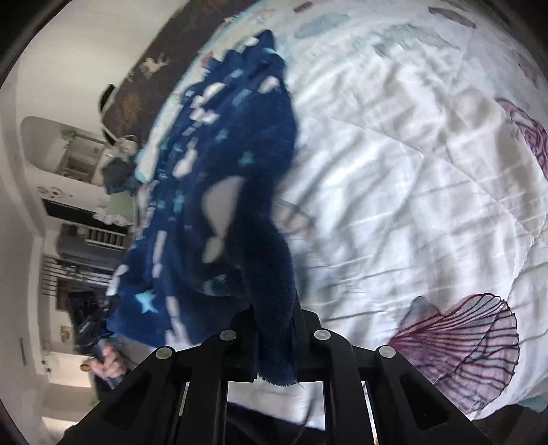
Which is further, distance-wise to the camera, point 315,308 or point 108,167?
point 108,167

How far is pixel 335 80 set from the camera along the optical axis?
0.523 ft

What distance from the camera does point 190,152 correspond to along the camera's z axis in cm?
30.7

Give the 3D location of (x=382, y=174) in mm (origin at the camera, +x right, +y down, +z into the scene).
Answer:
(71, -43, 122)

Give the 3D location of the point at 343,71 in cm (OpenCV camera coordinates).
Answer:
(6.9, -17.1, 15.5)

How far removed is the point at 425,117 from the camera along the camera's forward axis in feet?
0.335

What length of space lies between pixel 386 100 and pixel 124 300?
16.57 inches

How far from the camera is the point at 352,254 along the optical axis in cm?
13.0

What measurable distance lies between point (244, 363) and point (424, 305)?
101 mm

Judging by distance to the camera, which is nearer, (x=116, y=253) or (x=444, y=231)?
(x=444, y=231)

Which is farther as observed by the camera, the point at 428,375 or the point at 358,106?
the point at 358,106

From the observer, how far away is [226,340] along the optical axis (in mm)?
76

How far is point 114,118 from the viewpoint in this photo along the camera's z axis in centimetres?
96.9

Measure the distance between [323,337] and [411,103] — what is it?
167 millimetres

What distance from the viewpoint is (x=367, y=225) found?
125 mm

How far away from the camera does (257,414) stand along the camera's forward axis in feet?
0.533

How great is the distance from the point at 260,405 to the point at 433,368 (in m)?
0.160
